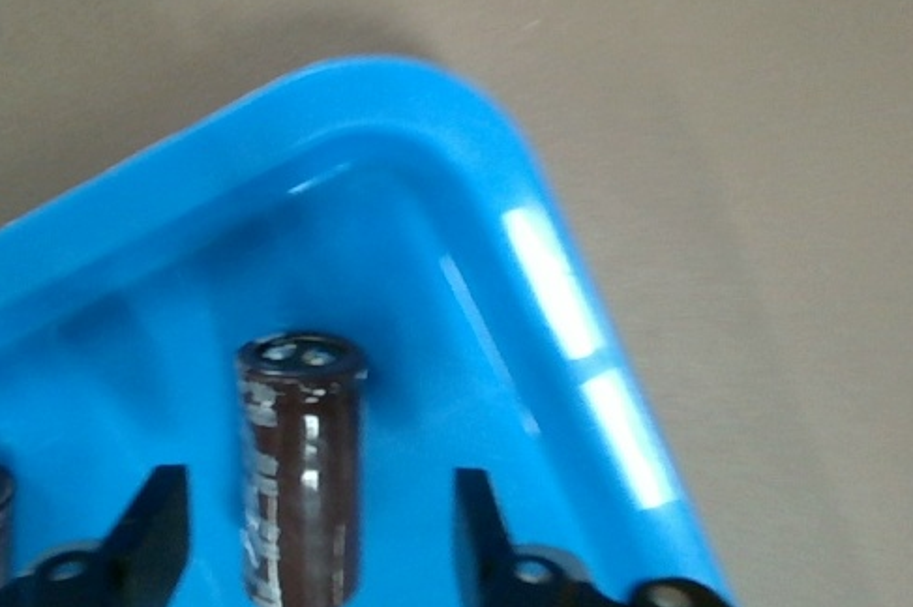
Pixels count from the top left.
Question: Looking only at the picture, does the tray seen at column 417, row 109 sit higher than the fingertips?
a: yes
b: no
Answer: a: yes

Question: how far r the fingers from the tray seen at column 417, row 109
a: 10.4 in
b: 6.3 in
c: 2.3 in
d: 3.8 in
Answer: d: 3.8 in

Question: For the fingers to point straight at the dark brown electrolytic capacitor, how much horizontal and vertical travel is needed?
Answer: left: 0.1 in / up: 0.5 in

